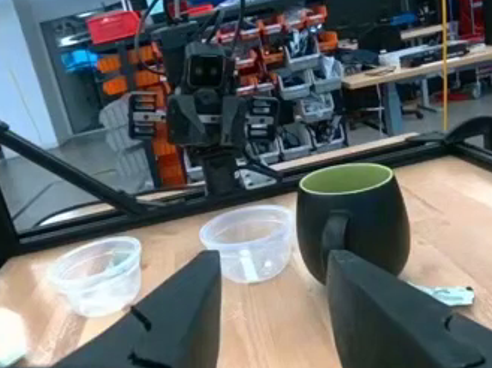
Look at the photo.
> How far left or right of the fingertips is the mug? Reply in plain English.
The sideways correction needed to align the end effector with the mug is 8.6 centimetres to the right.
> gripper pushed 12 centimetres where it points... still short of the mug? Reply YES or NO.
YES
